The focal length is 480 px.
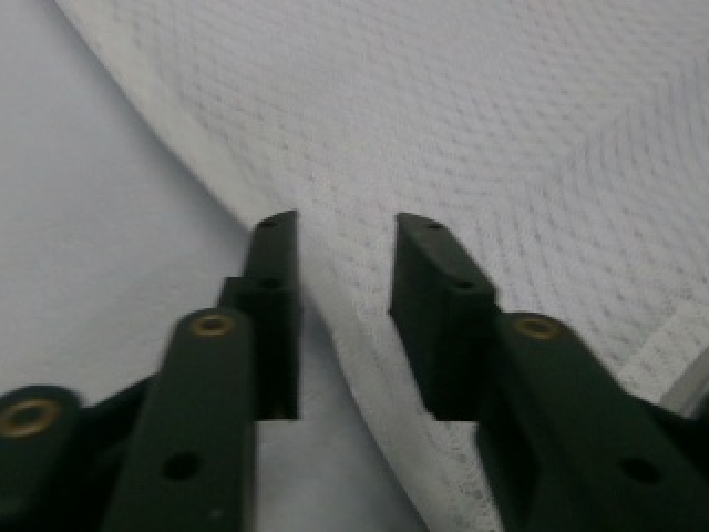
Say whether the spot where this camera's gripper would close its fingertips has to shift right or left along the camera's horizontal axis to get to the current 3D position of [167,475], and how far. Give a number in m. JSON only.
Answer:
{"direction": "left", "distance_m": 0.021}

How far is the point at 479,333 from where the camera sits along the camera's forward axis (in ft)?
0.26

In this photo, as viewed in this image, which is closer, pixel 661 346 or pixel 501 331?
pixel 501 331

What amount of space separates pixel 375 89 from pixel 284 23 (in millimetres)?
41

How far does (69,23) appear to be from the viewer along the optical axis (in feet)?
0.50

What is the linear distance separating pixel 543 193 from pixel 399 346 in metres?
0.07

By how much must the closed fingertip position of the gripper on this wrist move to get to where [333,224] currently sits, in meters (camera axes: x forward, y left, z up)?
(0.020, 0.006, 0.013)

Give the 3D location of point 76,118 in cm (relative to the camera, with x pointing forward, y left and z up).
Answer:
(13.8, 8.4, 4.4)

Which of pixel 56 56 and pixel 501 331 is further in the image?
pixel 56 56

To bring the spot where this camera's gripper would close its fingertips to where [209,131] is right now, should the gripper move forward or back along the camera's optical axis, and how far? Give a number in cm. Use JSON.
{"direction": "forward", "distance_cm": 2.9}

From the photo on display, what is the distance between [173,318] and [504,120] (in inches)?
4.64

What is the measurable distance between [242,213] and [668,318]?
11.2 centimetres

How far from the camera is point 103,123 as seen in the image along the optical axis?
138 mm

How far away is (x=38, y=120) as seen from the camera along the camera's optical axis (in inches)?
5.33

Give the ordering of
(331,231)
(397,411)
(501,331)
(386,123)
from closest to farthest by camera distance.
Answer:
(501,331) < (397,411) < (331,231) < (386,123)

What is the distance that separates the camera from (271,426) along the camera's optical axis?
0.11 m

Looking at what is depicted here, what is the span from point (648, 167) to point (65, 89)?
184 millimetres

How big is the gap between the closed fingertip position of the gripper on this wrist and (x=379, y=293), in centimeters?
0.7

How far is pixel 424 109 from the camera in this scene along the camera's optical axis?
156mm

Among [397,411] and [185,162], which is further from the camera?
[185,162]

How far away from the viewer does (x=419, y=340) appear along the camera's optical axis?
90 millimetres

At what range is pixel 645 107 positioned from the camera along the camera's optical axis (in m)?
0.17

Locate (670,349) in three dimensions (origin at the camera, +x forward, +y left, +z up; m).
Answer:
(0.119, -0.074, -0.020)

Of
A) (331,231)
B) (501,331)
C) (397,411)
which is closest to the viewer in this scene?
(501,331)

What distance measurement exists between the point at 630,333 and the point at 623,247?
0.116 feet

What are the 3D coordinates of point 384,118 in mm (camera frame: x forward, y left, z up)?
(152, -9, 46)

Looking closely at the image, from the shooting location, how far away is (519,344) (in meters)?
0.07
